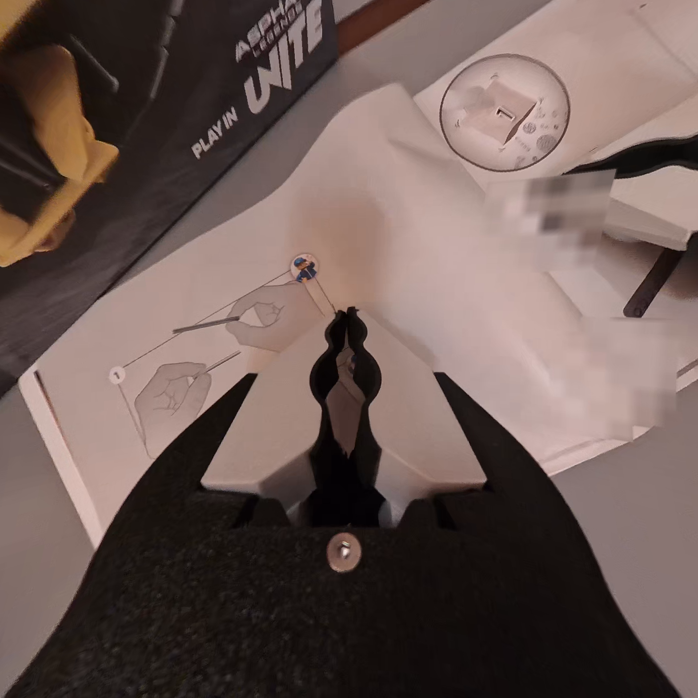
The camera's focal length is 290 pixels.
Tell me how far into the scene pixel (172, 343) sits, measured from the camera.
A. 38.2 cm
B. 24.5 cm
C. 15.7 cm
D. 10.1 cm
C
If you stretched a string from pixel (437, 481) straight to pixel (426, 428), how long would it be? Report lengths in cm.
1.5 cm
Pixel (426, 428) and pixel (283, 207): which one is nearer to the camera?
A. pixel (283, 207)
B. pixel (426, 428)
B
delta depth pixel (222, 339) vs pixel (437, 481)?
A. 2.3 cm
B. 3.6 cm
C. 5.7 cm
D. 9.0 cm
D
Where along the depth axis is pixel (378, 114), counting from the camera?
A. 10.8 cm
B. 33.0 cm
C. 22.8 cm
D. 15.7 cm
D
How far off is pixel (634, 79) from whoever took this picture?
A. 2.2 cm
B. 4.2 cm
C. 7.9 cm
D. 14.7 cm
D
